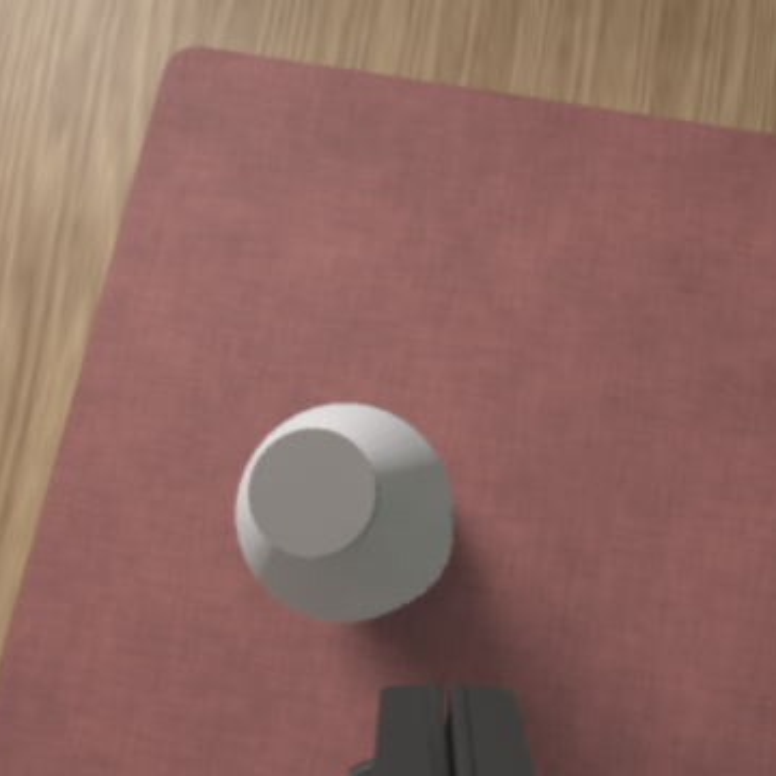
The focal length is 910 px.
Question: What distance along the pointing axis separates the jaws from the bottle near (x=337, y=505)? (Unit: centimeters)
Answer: 9.1 cm.

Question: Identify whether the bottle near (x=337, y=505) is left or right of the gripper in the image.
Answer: Left.

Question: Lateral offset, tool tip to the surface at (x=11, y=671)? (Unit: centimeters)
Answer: 17.4 cm to the left.

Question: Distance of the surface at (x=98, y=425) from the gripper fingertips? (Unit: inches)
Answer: 13.8 in.

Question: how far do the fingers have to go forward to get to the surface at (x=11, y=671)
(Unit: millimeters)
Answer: 206 mm.

